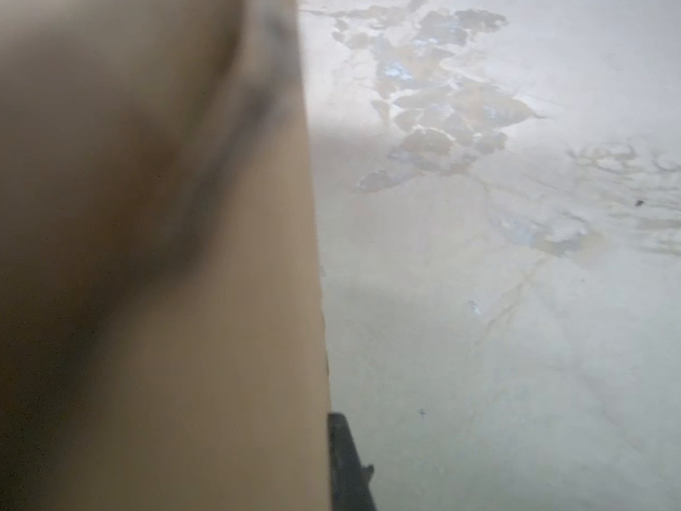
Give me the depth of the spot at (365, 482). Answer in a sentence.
Its depth is about 76 millimetres.
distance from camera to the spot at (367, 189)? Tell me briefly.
Somewhere near 222 millimetres.
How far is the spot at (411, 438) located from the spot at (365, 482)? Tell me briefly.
Roughly 101 millimetres in a straight line.
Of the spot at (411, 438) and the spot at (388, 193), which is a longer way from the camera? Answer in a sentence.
My answer is the spot at (388, 193).
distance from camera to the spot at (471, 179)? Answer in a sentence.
It's 216 millimetres away.
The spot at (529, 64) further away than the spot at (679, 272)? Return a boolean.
True
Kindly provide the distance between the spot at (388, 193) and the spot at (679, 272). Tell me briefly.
Roughly 140 millimetres in a straight line.
